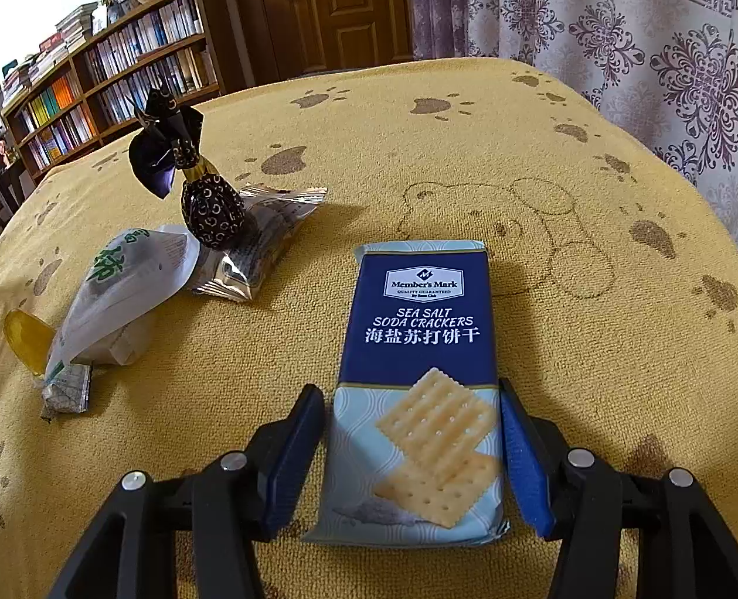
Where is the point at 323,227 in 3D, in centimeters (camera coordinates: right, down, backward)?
(-2.5, -3.9, -19.2)

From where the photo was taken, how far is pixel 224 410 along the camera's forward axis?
131mm

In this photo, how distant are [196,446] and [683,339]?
0.21m

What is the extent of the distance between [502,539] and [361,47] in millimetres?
1748

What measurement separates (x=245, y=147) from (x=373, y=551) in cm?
30.5

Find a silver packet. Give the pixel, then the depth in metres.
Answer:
(256, 252), 0.166 metres

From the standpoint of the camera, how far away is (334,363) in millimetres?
138

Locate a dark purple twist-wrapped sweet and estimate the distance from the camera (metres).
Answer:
[212, 211], 0.157 metres

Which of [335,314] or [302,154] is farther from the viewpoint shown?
[302,154]

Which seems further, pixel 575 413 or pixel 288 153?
pixel 288 153

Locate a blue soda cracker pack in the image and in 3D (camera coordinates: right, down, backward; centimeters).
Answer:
(417,380), at (1.5, 2.5, -11.0)

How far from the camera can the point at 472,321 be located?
120 millimetres

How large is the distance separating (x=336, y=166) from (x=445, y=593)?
0.24m

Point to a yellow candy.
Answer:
(27, 339)

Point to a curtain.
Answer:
(731,88)

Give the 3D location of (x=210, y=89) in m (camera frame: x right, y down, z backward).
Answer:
(-0.725, -0.912, -1.285)

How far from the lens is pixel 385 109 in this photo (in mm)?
292

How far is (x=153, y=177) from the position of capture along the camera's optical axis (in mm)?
119

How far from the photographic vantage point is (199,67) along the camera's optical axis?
1.21 metres

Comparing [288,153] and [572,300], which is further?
[288,153]

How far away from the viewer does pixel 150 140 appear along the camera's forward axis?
115 millimetres

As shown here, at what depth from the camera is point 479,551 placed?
0.283 ft
